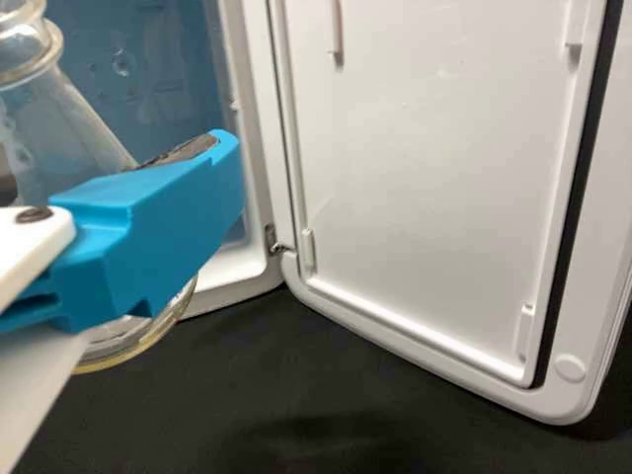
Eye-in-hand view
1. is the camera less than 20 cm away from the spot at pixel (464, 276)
nope
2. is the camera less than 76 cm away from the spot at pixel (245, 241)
yep
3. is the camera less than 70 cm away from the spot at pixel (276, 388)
yep
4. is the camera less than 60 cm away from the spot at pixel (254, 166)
yep
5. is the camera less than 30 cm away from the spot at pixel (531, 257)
yep
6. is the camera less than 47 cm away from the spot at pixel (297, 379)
yep
